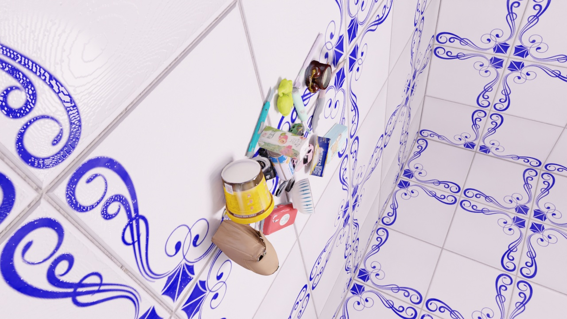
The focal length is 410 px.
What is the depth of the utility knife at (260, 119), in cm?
102.0
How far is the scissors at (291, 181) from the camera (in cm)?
125.8
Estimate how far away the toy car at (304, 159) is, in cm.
131.9
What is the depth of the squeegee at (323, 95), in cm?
131.0
